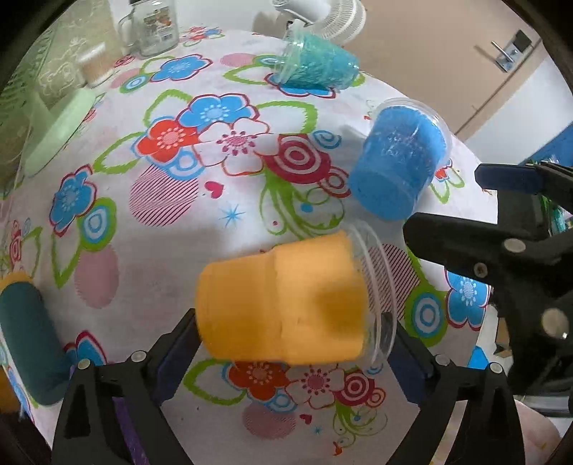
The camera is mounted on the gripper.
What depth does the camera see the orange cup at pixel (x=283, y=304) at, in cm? I'd say 8.3 cm.
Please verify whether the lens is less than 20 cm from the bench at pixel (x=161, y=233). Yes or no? Yes
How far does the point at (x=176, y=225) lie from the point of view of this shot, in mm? Somewhere near 145 mm.
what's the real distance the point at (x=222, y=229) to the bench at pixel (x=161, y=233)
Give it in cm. Somewhere around 4.7 cm.
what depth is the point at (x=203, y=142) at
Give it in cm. 16.6 cm from the camera.
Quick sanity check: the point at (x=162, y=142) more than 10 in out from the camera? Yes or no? No
